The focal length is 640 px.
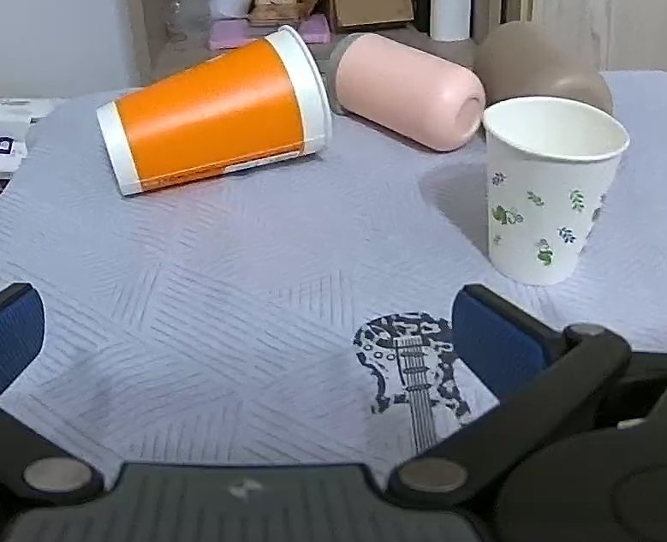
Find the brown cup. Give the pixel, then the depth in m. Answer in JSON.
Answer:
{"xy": [542, 62], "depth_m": 0.395}

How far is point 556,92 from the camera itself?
382 mm

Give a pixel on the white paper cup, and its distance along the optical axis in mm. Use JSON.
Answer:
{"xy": [552, 187], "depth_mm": 291}

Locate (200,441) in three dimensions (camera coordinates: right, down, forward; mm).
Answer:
(-52, 72, 254)

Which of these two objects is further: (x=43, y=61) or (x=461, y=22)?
(x=43, y=61)

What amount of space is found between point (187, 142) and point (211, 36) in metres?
0.578

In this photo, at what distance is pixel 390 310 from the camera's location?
320 millimetres

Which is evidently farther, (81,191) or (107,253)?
(81,191)

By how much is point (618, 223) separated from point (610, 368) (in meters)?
0.319

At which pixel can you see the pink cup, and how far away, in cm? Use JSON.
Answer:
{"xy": [407, 101], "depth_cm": 42.9}

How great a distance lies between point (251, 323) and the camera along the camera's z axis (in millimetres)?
312

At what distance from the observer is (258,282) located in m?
0.337

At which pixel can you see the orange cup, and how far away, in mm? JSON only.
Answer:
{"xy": [214, 125], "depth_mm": 378}

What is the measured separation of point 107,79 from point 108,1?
161 millimetres

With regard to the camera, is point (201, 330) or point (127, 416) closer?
point (127, 416)

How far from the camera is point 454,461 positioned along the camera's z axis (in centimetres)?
7.0

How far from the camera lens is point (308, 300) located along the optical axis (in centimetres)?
32.7

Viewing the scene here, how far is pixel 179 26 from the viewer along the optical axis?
0.908m

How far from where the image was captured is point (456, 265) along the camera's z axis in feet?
1.137

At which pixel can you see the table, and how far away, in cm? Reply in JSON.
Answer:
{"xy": [199, 264], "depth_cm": 34.8}

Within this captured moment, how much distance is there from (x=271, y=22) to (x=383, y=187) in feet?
1.857

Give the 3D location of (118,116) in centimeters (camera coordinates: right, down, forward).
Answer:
(-13.1, -9.3, 36.6)
